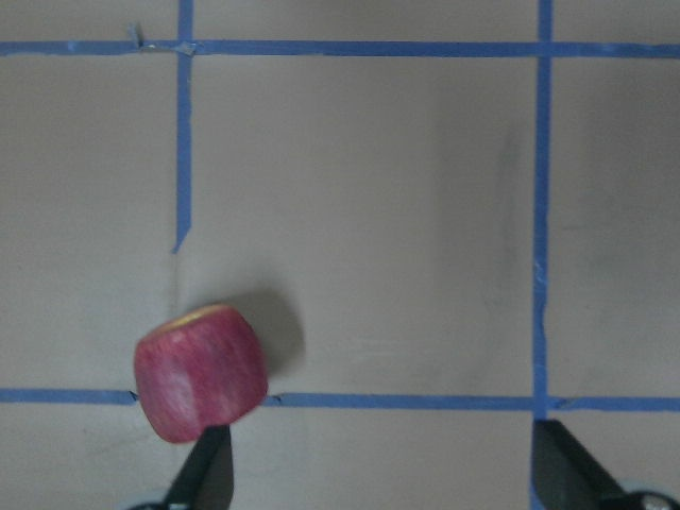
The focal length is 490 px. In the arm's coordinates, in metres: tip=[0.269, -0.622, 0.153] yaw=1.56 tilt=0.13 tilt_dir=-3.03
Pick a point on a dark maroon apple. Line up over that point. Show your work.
Dark maroon apple: at (199, 363)
Going straight down, the gripper lands at: (365, 345)
Offset right in the picture: about -0.095 m
Offset up in the picture: about 0.001 m
Picture right, in the arm's axes = (cos(yaw), sin(yaw)) = (cos(1.56), sin(1.56)) = (0.011, 1.000)
Picture up, in the arm's axes = (-sin(yaw), cos(yaw)) = (-1.000, 0.011)
Move = offset right * picture right + offset up * picture up = -0.095 * (0.011, 1.000) + 0.001 * (-1.000, 0.011) = (-0.002, -0.095) m
New position = tip + move = (0.269, -0.622) + (-0.002, -0.095) = (0.267, -0.717) m
Length of the move = sqrt((-0.002)^2 + (-0.095)^2) = 0.095 m
Lined up to begin with (within 0.02 m)? 0.095 >= 0.02, so no
